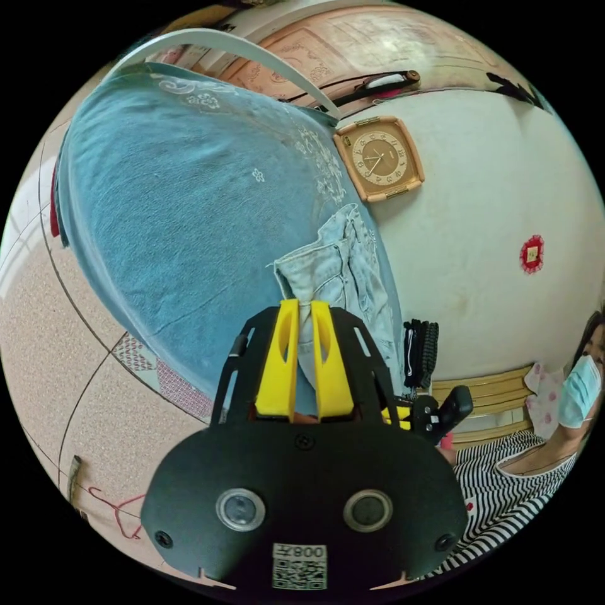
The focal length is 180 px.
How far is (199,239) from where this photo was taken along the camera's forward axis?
0.14 m

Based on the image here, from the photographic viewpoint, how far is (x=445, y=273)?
3.128 ft

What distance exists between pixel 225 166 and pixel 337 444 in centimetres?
27.3

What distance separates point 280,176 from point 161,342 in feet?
1.00

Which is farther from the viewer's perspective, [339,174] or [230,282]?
[339,174]

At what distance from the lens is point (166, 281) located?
12.1 centimetres

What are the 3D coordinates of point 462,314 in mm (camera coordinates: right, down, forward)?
(1236, 51, 1060)

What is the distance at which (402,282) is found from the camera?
1.14 meters

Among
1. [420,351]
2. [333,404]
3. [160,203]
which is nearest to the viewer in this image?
[333,404]

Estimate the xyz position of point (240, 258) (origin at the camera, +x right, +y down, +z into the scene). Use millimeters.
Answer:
(-70, -54, 181)

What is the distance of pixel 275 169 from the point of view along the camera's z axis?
249mm

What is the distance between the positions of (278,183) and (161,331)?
0.27 m

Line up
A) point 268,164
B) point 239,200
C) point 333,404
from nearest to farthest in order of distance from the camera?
point 333,404 → point 239,200 → point 268,164

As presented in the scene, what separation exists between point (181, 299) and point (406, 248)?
1183 millimetres

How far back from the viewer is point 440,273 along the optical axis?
0.97m

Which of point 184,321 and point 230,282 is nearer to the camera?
point 184,321

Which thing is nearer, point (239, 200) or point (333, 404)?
point (333, 404)

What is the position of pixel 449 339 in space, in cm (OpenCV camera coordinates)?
(128.4, 28.8, 125.8)

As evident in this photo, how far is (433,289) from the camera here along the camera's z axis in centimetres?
106.4

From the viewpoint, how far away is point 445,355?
137.1 centimetres

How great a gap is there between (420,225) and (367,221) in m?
0.40

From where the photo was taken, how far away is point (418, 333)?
1.10 meters

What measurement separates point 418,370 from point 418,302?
504 millimetres
